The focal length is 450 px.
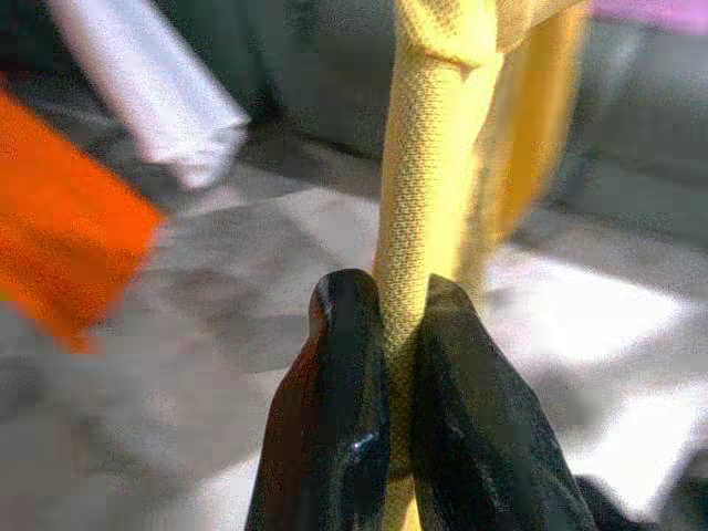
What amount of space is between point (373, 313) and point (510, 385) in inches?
0.89

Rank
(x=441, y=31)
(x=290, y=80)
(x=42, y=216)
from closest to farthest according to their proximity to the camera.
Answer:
(x=441, y=31) → (x=42, y=216) → (x=290, y=80)

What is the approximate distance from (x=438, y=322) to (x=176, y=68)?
0.900 meters

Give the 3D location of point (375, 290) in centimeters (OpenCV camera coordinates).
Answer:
(0.3, 0.4, 7.5)

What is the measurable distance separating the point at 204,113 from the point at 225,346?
0.463 meters

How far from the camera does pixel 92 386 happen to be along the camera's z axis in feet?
2.718

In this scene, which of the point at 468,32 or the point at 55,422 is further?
the point at 55,422

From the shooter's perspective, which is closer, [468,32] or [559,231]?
[468,32]

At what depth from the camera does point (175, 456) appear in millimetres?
776

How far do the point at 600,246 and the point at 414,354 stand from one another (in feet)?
3.223

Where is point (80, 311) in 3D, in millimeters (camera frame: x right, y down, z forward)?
(-518, 84, 833)

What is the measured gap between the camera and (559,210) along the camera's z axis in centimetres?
97.4

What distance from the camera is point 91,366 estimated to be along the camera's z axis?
2.775 ft

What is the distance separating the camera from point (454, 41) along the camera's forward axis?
6.2cm

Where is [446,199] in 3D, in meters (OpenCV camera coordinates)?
(0.014, -0.010, 0.069)

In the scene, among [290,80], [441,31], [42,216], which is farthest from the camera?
[290,80]

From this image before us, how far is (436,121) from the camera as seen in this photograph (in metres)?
0.064

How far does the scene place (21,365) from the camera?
85.7cm

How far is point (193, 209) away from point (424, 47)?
3.428 ft

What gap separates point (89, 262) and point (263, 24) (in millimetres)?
575

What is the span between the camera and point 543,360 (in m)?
0.816

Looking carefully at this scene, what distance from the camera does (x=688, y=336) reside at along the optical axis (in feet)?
2.692
